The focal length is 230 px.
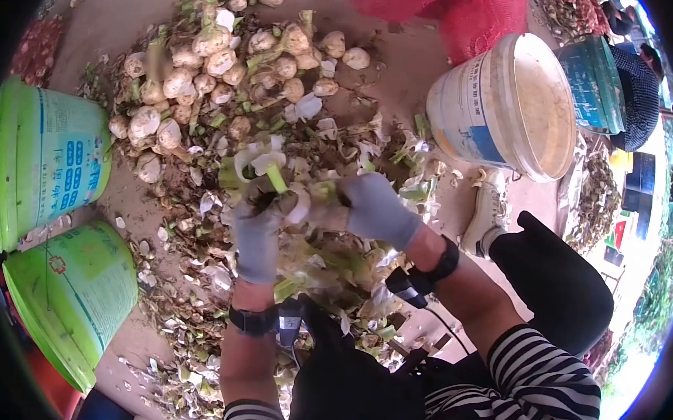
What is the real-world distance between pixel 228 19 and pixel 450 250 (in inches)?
19.07

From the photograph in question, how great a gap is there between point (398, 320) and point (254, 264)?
46.4 cm

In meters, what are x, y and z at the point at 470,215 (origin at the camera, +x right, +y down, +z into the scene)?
(0.351, 0.019, 0.541)

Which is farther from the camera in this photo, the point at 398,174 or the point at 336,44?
the point at 398,174

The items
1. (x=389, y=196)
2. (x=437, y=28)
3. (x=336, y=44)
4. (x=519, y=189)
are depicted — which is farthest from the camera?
(x=519, y=189)

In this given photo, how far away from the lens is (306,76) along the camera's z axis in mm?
388

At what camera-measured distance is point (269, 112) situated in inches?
15.68

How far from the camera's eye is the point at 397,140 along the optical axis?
1.484 feet

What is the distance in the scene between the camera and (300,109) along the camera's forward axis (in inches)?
14.96

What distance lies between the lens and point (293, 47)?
29.3cm

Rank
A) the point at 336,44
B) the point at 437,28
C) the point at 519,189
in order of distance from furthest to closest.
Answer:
the point at 519,189, the point at 437,28, the point at 336,44

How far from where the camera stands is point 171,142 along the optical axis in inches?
12.17

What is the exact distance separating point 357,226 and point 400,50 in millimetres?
416

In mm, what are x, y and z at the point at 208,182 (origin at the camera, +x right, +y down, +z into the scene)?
(-254, -52, 408)

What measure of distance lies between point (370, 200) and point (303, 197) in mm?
84

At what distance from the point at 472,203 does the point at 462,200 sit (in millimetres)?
42

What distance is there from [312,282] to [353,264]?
72 millimetres

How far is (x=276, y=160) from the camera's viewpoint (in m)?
0.293

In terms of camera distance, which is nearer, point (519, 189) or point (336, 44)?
point (336, 44)

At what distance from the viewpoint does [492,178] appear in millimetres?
485

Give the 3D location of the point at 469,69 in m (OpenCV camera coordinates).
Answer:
(0.229, -0.237, 0.298)

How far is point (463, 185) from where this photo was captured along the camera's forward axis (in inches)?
20.16
